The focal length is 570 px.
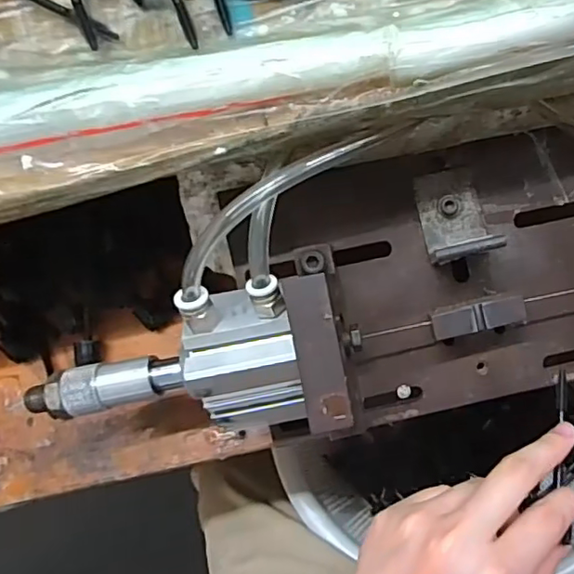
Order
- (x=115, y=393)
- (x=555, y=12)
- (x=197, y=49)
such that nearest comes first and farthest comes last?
1. (x=555, y=12)
2. (x=197, y=49)
3. (x=115, y=393)

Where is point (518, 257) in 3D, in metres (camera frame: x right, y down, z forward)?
(0.134, -0.017, 0.305)

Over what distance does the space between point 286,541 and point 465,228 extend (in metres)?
0.333

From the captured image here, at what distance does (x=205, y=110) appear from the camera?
9.80 inches

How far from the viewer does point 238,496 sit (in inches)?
20.95

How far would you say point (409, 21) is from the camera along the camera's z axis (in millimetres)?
232

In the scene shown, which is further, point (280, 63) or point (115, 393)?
point (115, 393)

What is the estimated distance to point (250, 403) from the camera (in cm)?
29.0

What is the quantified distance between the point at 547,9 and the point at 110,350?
31.0 centimetres

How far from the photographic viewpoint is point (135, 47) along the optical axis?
0.276 meters

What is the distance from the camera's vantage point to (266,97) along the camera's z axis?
244mm

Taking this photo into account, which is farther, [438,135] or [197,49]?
[438,135]

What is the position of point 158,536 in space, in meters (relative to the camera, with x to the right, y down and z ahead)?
(-0.202, 0.434, 1.072)

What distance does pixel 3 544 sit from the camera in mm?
1086

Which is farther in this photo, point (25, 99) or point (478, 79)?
point (25, 99)

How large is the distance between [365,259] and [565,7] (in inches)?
6.34

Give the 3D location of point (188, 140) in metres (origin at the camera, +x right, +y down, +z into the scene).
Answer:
(-0.036, -0.061, 0.255)

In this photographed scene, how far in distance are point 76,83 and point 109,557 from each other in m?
0.988

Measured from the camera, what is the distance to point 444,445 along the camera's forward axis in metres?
0.549

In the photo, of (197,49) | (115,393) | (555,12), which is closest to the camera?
(555,12)

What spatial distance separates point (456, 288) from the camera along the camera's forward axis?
1.026 ft

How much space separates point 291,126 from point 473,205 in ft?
0.386

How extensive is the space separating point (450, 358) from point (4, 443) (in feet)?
0.880
